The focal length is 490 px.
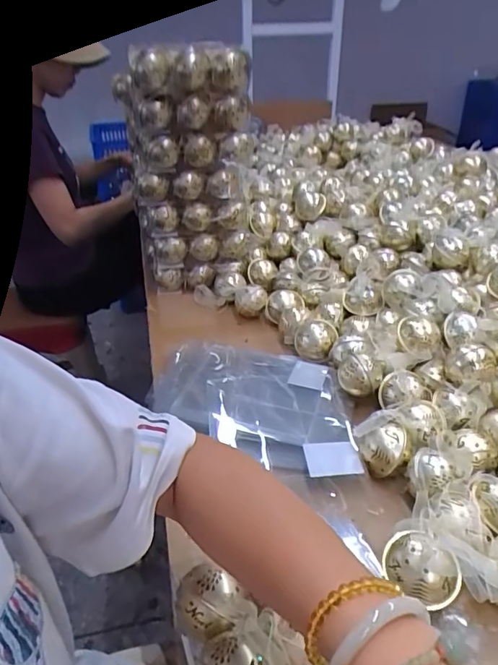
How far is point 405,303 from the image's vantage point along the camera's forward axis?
0.73 meters

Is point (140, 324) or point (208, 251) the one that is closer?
point (208, 251)

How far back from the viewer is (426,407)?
0.56m

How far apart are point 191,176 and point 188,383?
1.159 feet

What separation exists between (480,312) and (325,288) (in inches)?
10.11

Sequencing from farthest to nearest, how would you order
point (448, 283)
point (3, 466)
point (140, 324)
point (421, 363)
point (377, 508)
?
point (140, 324) → point (448, 283) → point (421, 363) → point (377, 508) → point (3, 466)

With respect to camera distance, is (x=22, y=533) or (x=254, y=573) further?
(x=22, y=533)

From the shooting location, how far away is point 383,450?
51.5cm

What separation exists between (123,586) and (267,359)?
2.902 ft

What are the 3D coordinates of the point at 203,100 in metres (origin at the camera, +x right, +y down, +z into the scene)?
(-0.070, -0.356, 0.758)

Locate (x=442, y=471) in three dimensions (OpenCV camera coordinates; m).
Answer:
(0.188, 0.135, 0.481)

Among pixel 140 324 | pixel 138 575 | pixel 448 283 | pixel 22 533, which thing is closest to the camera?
pixel 22 533

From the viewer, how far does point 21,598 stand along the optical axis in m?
0.27

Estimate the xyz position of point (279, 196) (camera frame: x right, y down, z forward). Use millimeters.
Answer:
(66, -291, 1062)

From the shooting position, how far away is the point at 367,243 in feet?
2.92

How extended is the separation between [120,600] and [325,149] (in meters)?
1.30

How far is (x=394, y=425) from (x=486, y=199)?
0.55m

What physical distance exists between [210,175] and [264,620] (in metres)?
0.68

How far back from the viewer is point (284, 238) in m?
0.94

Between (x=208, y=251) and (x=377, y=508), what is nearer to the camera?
(x=377, y=508)

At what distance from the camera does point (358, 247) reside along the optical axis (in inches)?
34.51

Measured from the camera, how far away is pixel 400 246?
0.85 metres

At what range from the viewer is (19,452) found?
27.5 cm
